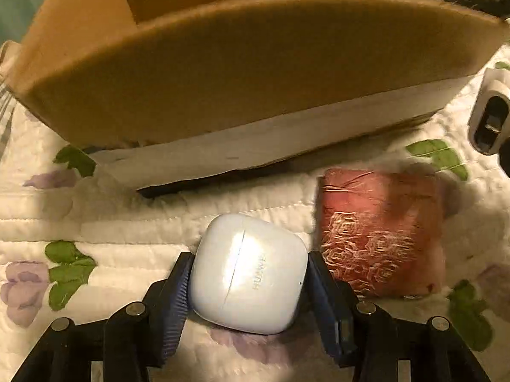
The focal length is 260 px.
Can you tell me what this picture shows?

A black gripper is around a small white case on a floral quilt, with a red embroidered pouch and an open cardboard box nearby.

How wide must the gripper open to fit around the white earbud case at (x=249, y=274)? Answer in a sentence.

The white earbud case at (x=249, y=274) measures 4.3cm across.

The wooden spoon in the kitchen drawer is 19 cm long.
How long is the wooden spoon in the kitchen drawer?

The wooden spoon is 19 cm long.

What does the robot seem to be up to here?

Gripping a small white case

